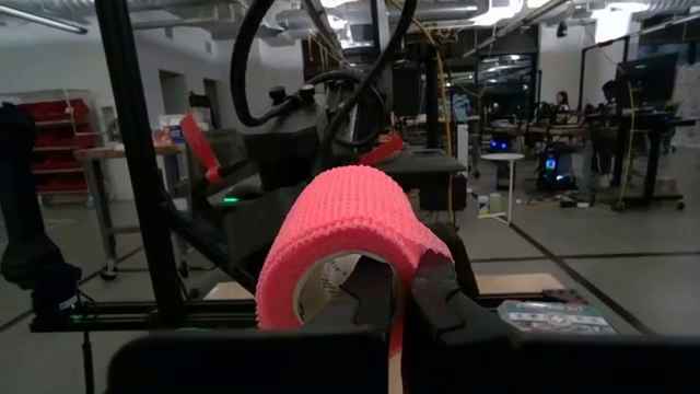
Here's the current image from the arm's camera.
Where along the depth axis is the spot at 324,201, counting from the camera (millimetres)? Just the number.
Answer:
107
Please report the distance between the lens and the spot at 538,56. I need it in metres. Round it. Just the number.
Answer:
5.06
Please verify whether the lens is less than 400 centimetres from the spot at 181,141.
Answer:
Yes
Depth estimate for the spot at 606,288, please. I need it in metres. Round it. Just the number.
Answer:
2.18
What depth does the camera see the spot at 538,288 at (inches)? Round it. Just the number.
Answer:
27
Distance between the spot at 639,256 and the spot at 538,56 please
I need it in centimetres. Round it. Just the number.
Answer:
356
